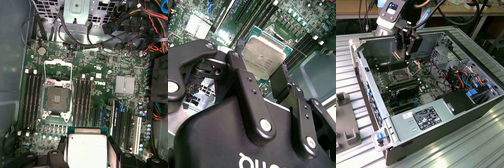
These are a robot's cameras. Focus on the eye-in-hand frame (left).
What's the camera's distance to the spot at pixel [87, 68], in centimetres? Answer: around 34.4cm
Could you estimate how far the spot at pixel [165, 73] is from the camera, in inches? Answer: around 11.1in
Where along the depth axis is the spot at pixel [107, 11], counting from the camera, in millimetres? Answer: around 312mm
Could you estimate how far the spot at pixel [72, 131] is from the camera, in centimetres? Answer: around 15.4cm
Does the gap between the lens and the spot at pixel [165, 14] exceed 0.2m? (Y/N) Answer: Y
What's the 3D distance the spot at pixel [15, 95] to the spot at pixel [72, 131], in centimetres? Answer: around 21.0cm
